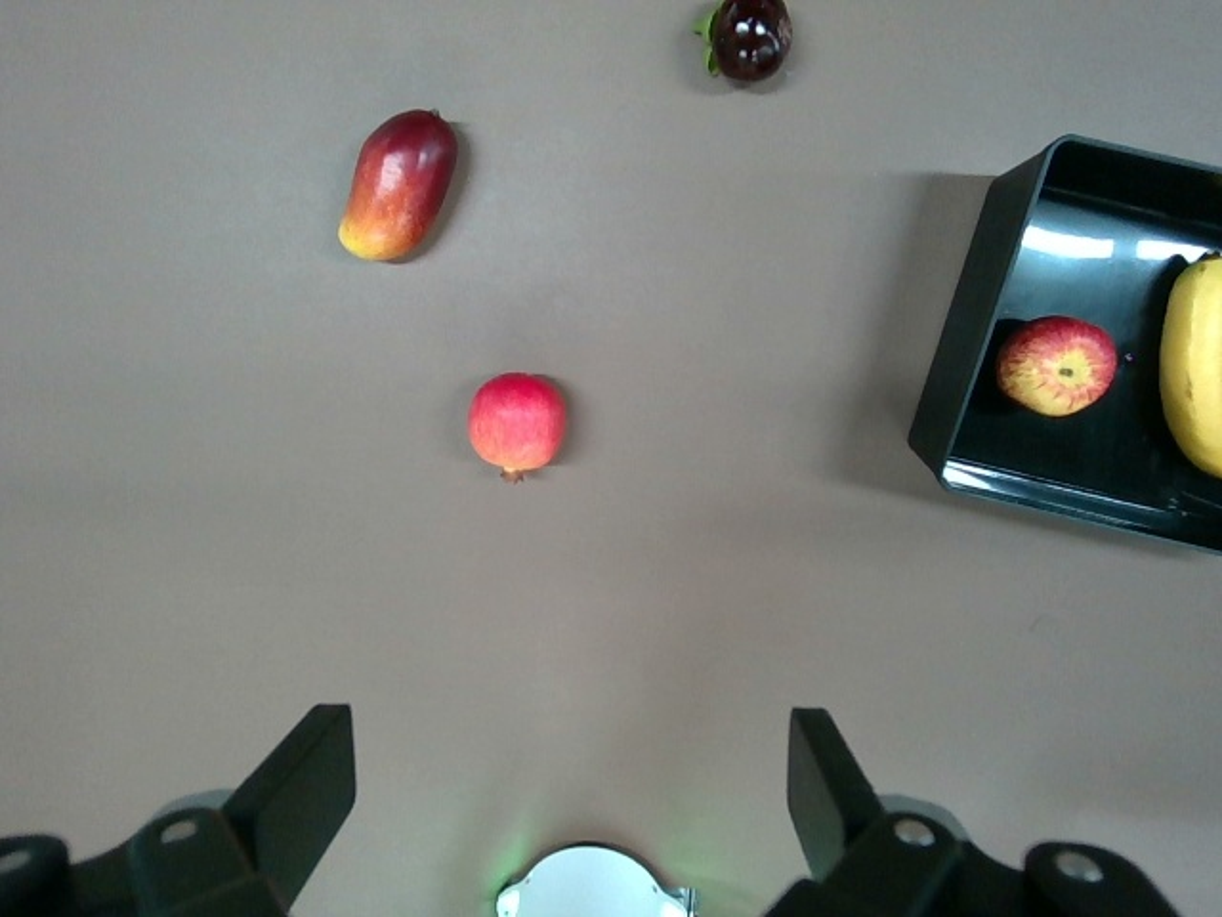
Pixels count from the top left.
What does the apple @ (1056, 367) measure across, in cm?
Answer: 7.8 cm
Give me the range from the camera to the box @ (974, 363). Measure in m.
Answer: 0.509 m
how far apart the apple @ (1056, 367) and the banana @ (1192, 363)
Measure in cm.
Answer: 11.7 cm
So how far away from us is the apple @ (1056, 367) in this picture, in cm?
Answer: 53.2 cm
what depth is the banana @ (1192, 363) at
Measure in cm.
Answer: 55.3 cm
